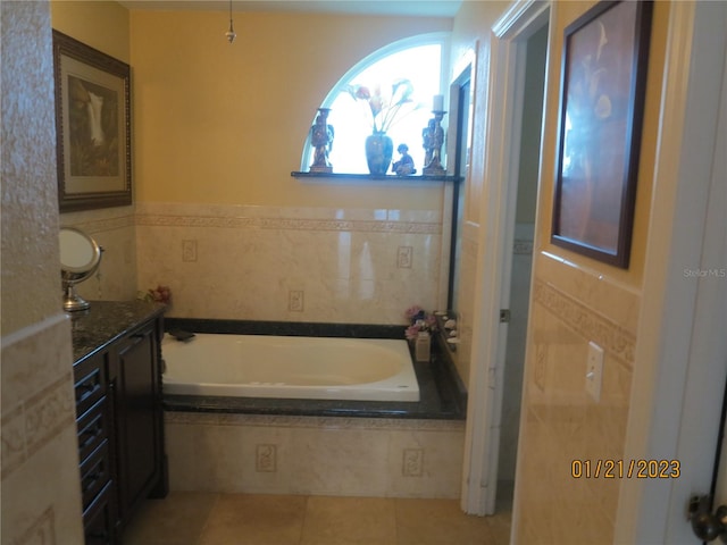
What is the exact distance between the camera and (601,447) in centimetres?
119

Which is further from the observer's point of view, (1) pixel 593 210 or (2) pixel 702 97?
(1) pixel 593 210

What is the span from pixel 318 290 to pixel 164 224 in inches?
40.9

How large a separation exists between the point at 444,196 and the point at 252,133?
123 centimetres

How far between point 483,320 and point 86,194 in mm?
2047

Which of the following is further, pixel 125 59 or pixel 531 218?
pixel 125 59

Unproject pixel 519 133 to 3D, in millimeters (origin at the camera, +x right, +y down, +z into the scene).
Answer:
(620, -552, 2258)

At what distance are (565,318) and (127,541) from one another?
1993 millimetres

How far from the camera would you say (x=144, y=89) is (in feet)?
11.2

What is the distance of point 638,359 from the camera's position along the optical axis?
101 cm

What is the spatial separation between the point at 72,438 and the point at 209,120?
2.81 metres

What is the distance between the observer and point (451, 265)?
3.48 m

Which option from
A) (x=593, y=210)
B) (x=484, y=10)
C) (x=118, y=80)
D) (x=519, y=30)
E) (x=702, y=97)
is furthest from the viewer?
(x=118, y=80)

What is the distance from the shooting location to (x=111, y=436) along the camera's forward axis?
6.75 ft

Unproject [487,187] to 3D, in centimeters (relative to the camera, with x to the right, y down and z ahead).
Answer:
(51, -35, 232)

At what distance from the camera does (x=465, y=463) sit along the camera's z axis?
2584 mm

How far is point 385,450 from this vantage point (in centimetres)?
266

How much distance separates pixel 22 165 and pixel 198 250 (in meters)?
2.83

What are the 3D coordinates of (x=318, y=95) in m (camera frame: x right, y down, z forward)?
(-0.27, -1.06, 3.43)

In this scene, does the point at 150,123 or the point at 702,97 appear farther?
the point at 150,123

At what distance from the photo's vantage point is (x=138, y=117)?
11.2 ft

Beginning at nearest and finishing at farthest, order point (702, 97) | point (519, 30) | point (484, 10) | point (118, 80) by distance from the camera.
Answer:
point (702, 97), point (519, 30), point (484, 10), point (118, 80)

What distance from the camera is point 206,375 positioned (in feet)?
11.0
